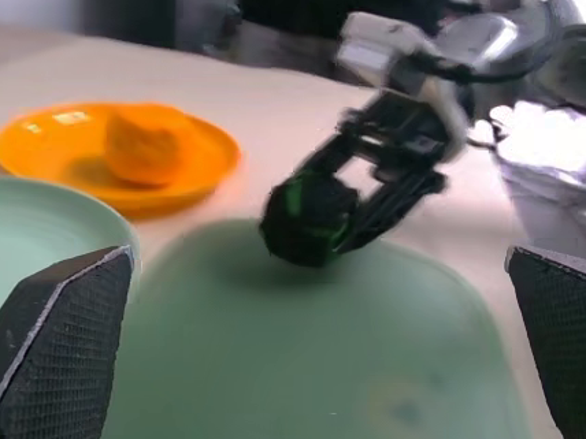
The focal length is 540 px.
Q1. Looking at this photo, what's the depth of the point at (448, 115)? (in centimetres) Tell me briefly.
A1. The point at (448, 115) lies at roughly 32.9 centimetres from the camera.

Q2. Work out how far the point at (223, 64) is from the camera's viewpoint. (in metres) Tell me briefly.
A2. The camera sees the point at (223, 64) at a depth of 0.864 metres.

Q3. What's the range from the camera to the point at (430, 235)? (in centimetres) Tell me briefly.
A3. From the lens, the point at (430, 235) is about 42.2 centimetres away.

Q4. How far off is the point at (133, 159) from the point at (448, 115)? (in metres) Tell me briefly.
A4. Measured point to point, the point at (448, 115) and the point at (133, 159) are 0.224 metres apart.

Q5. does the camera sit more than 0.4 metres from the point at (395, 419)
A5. nope

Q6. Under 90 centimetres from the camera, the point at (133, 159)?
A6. yep

